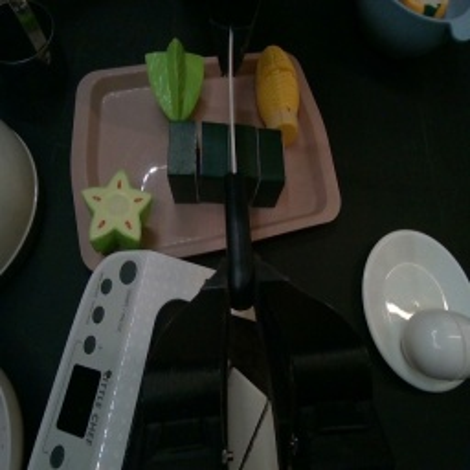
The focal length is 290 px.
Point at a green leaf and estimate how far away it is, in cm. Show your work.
Pixel: (180, 78)
Edge pixels: (149, 80), (201, 80)
Apparent size = 201 − 149 = 52 px
Actual size ≈ 4.8 cm
Distance from the camera = focal length × actual size ÷ apparent size = 290 × 4.8 ÷ 52 = 26.8 cm
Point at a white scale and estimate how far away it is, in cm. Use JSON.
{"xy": [120, 340], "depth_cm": 18.7}
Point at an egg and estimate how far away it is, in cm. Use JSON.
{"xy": [436, 346], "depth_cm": 19.8}
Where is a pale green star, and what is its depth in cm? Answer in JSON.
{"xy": [114, 208], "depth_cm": 21.3}
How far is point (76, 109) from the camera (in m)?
0.262
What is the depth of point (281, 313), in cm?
9.4
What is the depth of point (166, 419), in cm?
7.2
